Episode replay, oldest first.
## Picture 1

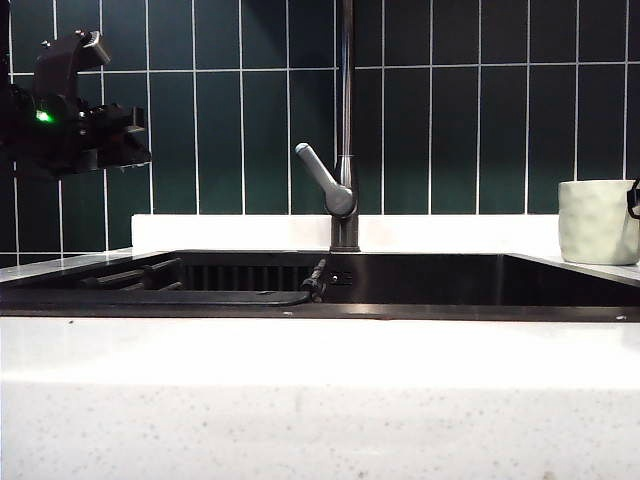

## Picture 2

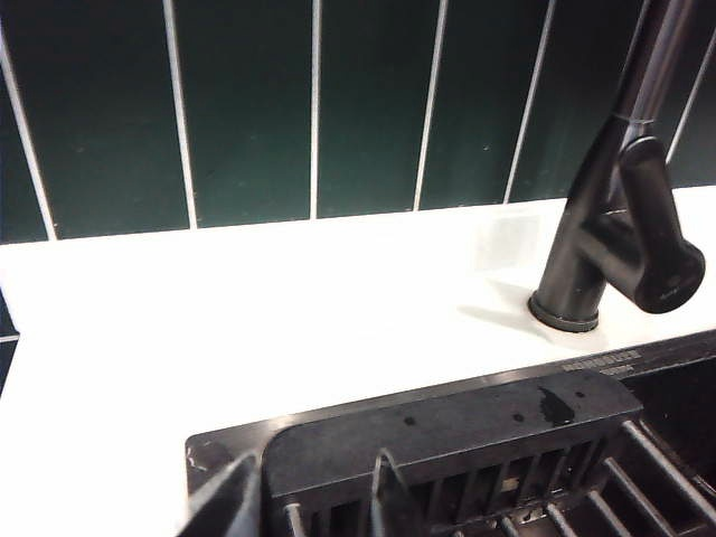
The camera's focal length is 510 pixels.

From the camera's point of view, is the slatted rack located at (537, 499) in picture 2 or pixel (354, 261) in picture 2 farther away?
pixel (354, 261) in picture 2

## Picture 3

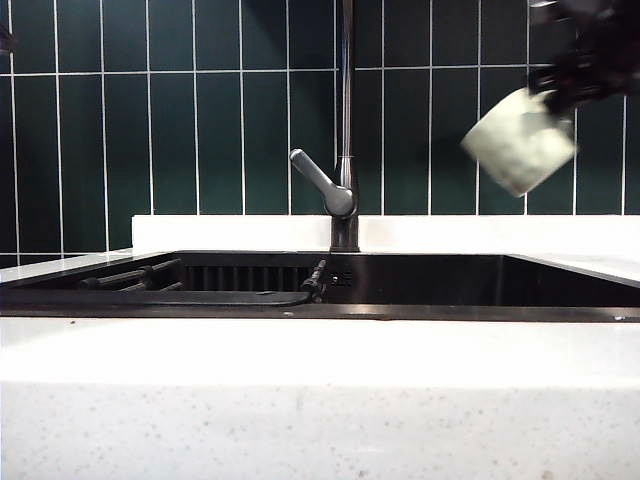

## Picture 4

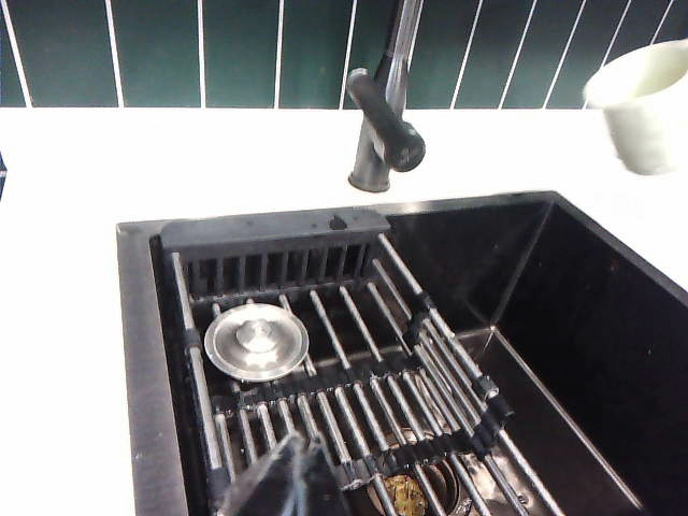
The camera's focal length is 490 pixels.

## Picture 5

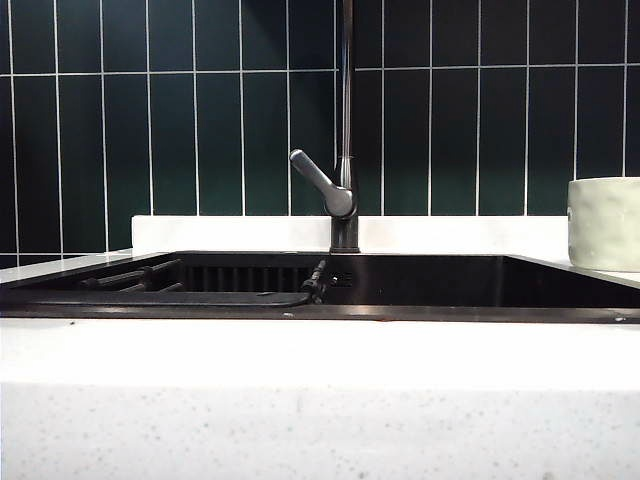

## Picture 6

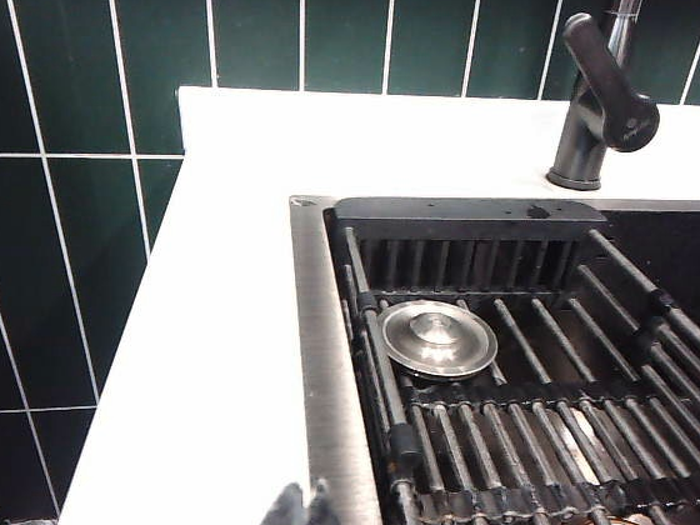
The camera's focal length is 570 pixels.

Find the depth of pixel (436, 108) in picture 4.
62.2 cm

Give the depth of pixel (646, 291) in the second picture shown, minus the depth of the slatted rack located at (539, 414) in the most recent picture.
-7.3 cm

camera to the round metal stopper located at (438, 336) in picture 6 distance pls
37.9 cm

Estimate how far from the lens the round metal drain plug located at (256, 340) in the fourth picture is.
40.4 cm

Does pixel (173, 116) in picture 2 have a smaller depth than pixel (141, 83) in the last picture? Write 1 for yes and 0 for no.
1

